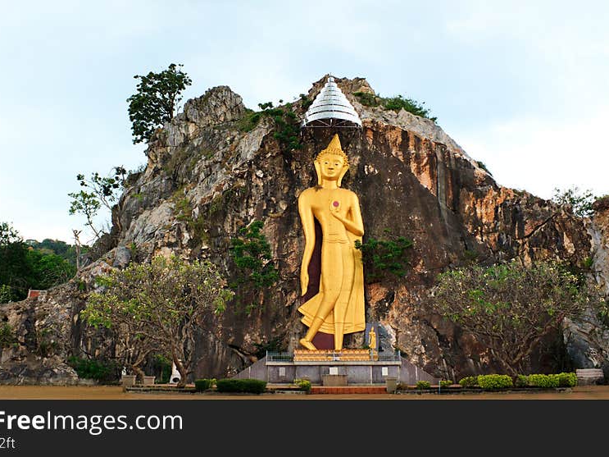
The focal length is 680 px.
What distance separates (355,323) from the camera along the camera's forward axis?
35.3 metres

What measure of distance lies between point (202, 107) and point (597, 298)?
97.2 feet

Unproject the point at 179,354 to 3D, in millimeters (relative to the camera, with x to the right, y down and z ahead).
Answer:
(-5856, 5855, 31547)

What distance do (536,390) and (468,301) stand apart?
501 centimetres

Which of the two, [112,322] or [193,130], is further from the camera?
[193,130]

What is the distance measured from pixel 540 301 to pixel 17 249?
124ft

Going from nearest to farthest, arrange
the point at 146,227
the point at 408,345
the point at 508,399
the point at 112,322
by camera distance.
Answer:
the point at 508,399 → the point at 112,322 → the point at 408,345 → the point at 146,227

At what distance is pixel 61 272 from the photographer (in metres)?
49.7

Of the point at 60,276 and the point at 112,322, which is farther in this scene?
the point at 60,276

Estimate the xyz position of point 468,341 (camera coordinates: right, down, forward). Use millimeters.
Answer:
(8334, 5755, 34848)

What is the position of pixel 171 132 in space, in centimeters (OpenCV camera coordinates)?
(-965, -697, 4906)

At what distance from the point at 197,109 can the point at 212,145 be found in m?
4.14

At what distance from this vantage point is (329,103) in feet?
123

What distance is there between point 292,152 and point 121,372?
15748mm

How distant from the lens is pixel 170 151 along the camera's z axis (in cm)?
4853

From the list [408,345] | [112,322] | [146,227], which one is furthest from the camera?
[146,227]

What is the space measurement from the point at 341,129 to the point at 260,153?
16.5 feet

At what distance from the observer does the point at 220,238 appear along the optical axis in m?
38.6

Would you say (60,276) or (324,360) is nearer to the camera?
(324,360)

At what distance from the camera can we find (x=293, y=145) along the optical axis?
39.3m

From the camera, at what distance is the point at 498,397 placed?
2273 cm

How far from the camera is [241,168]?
40.2 m

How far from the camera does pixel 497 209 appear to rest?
3773 centimetres
